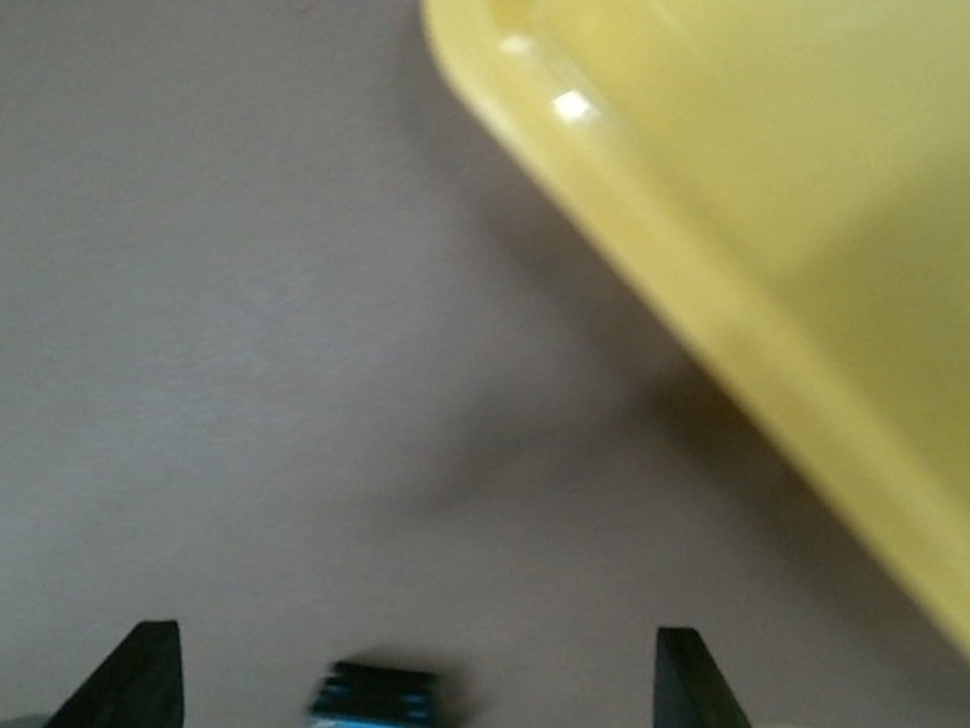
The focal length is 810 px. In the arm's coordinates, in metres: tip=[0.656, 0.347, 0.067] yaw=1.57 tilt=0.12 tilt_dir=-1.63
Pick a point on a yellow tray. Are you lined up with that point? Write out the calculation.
Yellow tray: at (822, 84)
Where the gripper would land: (469, 525)
Offset right in the picture: about 0.096 m
Offset up in the picture: about 0.122 m
Picture right, in the arm's axes = (cos(yaw), sin(yaw)) = (cos(1.57), sin(1.57)) = (0.001, 1.000)
Picture up, in the arm's axes = (-sin(yaw), cos(yaw)) = (-1.000, 0.001)
Move = offset right * picture right + offset up * picture up = 0.096 * (0.001, 1.000) + 0.122 * (-1.000, 0.001) = (-0.122, 0.096) m
Goal = tip + move = (0.656, 0.347) + (-0.122, 0.096) = (0.534, 0.443) m
Length of the move = sqrt((-0.122)^2 + 0.096^2) = 0.155 m
Lined up (within 0.02 m)? 0.155 >= 0.02, so no
